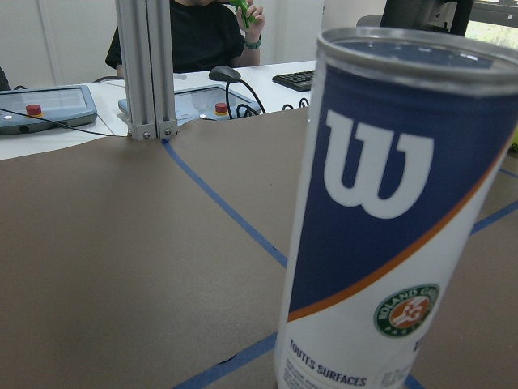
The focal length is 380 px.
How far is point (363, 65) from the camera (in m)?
0.113
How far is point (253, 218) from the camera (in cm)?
40.7
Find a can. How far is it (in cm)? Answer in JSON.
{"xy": [414, 109], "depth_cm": 11.0}
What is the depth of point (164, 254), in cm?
35.0
